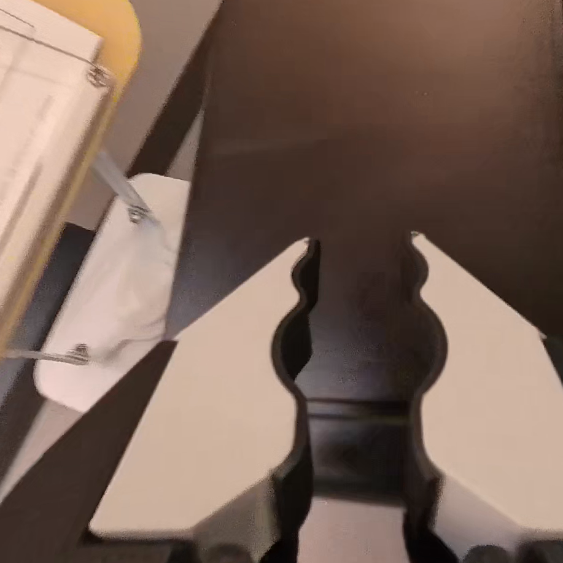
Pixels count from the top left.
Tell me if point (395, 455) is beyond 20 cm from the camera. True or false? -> False.
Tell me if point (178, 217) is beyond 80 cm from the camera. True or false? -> False.
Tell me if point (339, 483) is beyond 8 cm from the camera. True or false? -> True.
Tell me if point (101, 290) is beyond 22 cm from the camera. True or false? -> True.
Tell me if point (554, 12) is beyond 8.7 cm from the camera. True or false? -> True.
